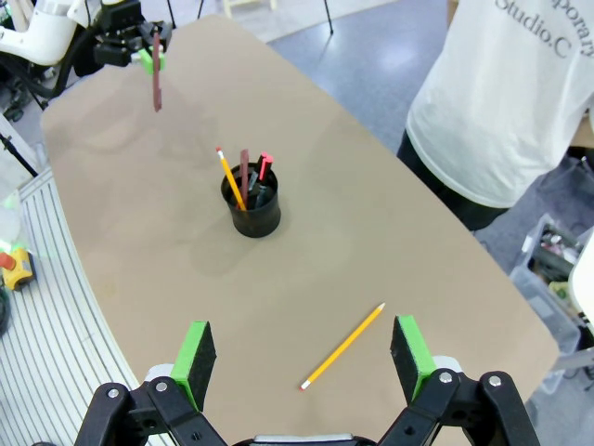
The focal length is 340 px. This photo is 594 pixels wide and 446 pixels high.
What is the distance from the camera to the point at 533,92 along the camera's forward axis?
0.432 meters

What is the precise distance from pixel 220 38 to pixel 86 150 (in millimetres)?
450

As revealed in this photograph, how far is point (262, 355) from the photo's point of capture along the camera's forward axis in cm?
47.8

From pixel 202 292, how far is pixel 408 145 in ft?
1.990

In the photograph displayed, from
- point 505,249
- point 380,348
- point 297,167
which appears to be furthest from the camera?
point 505,249

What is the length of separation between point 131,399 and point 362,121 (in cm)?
198.3

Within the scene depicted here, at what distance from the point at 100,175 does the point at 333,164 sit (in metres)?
0.471

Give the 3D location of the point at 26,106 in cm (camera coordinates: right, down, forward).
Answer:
(-220.2, -102.5, 195.6)

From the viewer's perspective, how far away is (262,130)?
643 mm

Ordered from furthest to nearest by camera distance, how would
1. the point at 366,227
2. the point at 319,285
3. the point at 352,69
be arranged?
the point at 352,69 > the point at 366,227 > the point at 319,285

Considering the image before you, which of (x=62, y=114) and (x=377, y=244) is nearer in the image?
(x=377, y=244)

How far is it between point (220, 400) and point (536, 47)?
0.734 m

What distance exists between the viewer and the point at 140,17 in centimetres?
40.6

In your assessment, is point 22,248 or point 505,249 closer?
point 22,248

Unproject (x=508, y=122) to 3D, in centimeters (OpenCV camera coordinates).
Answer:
(38.0, -19.9, 50.1)

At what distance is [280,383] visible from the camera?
461 millimetres

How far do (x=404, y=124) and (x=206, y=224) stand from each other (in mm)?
1677

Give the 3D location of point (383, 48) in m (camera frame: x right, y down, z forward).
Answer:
(0.647, -1.374, 2.209)

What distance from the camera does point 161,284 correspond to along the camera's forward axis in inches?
20.45

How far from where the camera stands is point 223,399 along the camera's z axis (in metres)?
0.451

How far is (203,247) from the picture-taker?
54.6 cm

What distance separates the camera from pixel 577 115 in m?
0.413

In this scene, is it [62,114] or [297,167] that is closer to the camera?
[297,167]
